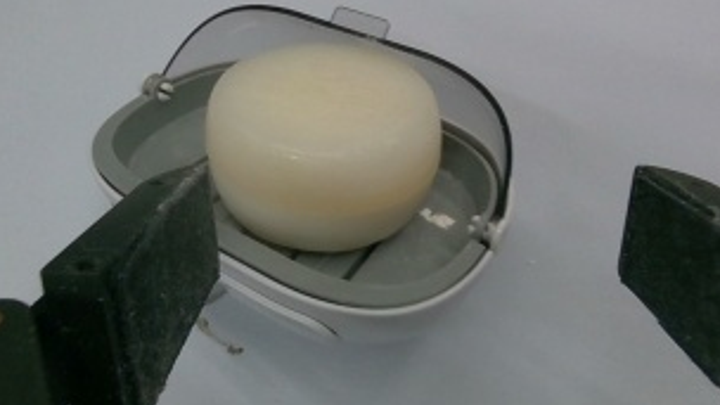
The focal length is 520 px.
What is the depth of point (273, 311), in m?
0.131
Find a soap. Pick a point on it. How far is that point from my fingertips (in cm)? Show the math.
Where the fingertips would meet: pixel (418, 195), depth ~ 11.2 cm
Soap: pixel (323, 145), depth ~ 12.9 cm
Ahead = object depth - fingertip depth = 12.9 - 11.2 = 1.7 cm
Right of the fingertips ~ -2.2 cm
Down from the fingertips ~ -1.1 cm
Distance = sqrt(ahead**2 + right**2 + down**2) = sqrt(1.7**2 + (-2.2)**2 + (-1.1)**2) = 3.0 cm
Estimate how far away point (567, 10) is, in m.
0.226
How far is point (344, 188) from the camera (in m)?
0.129
